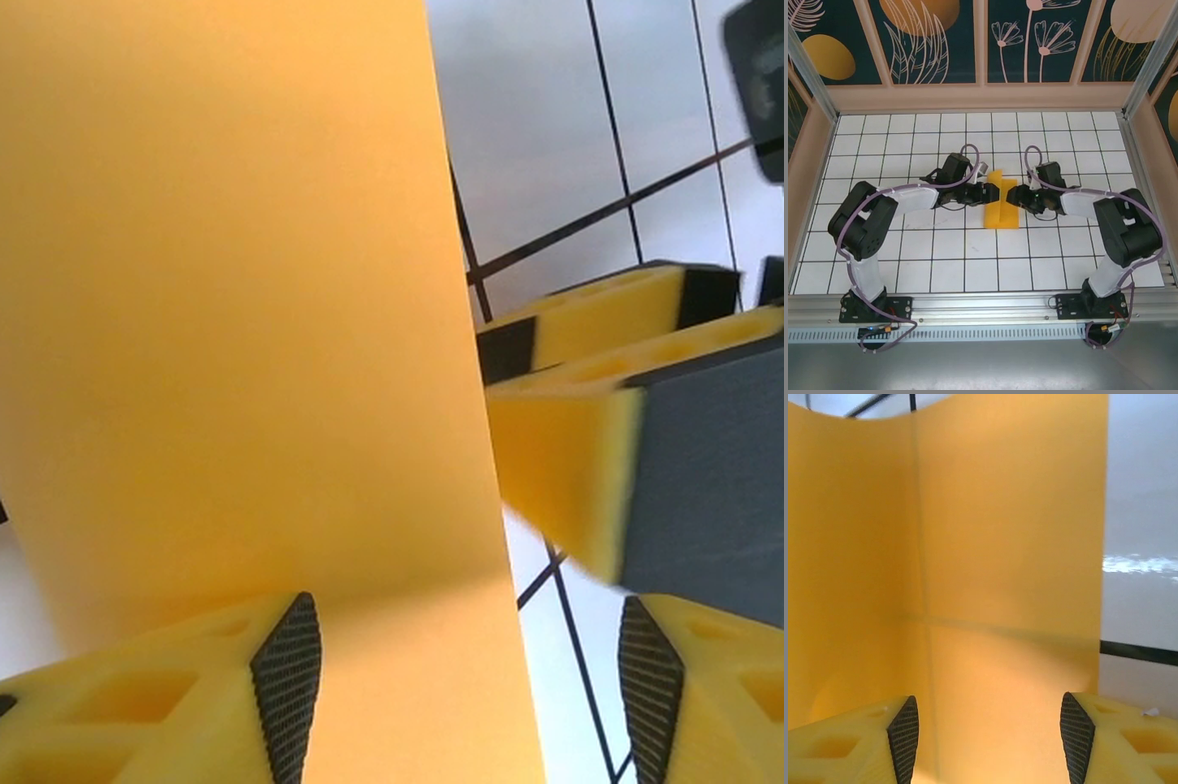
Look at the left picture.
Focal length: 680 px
> How far does the camera sit from the raised paper at pixel (209, 306)? Answer in meters. Just the number.
0.083
> Which way to the raised paper at pixel (209, 306) from the tool tip, left or right?
left
